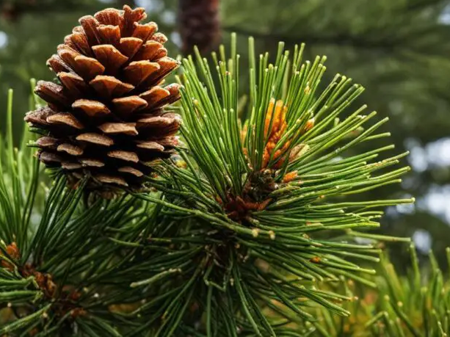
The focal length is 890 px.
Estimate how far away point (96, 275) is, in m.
0.387
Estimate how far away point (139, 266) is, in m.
0.379
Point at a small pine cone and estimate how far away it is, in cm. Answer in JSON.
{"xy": [109, 100], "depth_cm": 35.2}
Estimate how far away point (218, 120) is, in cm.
35.8
